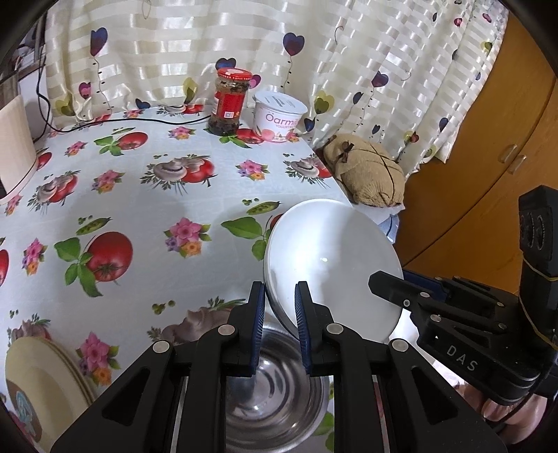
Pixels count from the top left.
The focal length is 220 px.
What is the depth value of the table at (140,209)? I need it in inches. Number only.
9.5
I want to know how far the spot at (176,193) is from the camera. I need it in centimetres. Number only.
27.6
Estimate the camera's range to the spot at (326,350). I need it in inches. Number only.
2.7
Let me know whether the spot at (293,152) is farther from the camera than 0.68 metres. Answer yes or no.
no
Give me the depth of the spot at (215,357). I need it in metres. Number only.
0.061
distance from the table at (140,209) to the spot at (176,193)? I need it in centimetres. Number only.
5.8
